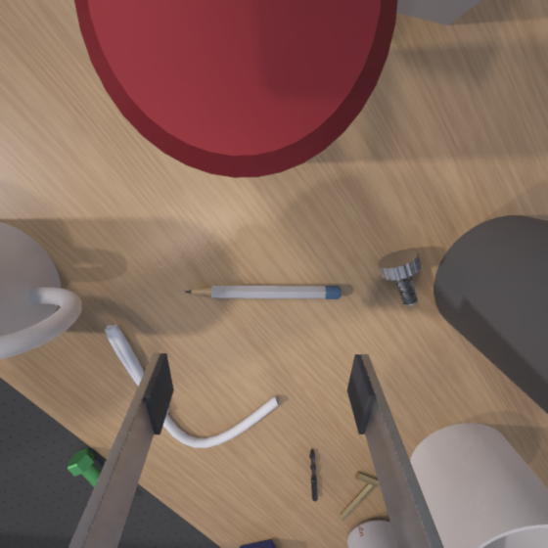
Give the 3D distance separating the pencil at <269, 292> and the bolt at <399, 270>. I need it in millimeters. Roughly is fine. 80 millimeters
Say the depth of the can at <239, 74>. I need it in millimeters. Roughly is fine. 51 millimeters
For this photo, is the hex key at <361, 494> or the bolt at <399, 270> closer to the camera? the bolt
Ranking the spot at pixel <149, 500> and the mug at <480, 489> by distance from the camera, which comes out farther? the spot at pixel <149, 500>
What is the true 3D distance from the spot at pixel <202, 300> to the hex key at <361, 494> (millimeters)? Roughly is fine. 227 millimeters
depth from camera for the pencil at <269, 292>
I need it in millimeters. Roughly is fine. 202 millimeters
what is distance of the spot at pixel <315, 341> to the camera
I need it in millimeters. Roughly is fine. 225 millimeters
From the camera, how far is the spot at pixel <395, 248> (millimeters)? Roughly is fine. 201 millimeters
